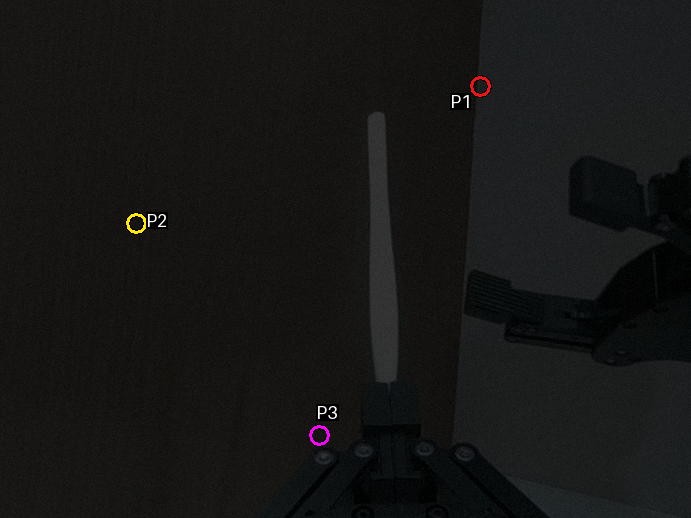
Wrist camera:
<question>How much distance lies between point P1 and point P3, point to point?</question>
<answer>0.562 metres</answer>
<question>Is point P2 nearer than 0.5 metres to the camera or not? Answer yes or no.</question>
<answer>yes</answer>
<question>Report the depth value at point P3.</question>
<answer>0.533 metres</answer>
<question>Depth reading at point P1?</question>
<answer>0.811 metres</answer>
